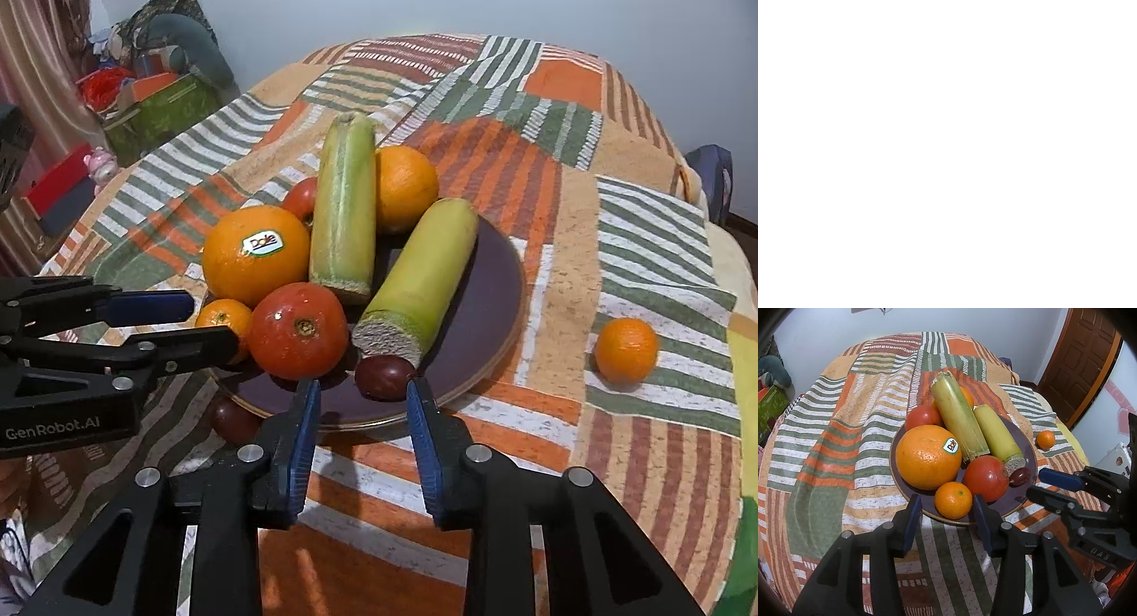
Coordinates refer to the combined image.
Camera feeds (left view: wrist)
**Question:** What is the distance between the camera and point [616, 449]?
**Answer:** 4.9 inches

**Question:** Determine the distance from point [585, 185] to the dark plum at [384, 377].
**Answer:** 9.5 inches

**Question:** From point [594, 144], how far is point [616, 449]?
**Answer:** 13.3 inches

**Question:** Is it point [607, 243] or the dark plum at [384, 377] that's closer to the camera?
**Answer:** The dark plum at [384, 377]

